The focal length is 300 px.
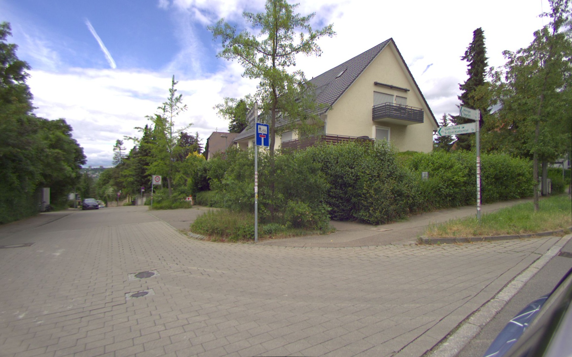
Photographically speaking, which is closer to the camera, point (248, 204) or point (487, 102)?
point (248, 204)

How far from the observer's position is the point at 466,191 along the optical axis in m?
14.0

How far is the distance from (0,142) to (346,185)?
1417 centimetres

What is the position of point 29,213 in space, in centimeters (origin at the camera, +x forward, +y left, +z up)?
(2143, 1834, -270)

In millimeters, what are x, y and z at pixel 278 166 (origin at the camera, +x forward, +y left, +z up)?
(9076, 102, 254)

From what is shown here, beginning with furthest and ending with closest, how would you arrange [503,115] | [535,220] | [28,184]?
1. [503,115]
2. [28,184]
3. [535,220]

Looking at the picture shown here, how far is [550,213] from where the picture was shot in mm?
8029

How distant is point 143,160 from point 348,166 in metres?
47.5

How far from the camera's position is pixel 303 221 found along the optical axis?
9.22 m

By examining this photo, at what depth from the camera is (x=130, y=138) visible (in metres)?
29.0

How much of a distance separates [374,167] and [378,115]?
13.3 metres

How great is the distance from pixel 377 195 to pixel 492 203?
28.4 feet

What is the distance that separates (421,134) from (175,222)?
22.2 metres

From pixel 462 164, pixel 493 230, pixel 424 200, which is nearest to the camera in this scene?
pixel 493 230

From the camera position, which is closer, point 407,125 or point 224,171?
point 224,171

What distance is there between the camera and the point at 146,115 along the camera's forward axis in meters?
30.5

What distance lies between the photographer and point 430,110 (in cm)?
2642

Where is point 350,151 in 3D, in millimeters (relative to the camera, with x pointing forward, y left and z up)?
(12849, -2955, 967)

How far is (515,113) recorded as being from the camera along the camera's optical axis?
21.7 m

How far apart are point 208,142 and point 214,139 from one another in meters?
1.61

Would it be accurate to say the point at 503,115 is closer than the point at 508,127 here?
Yes

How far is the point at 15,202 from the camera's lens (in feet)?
54.3

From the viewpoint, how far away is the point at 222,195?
10.1 m
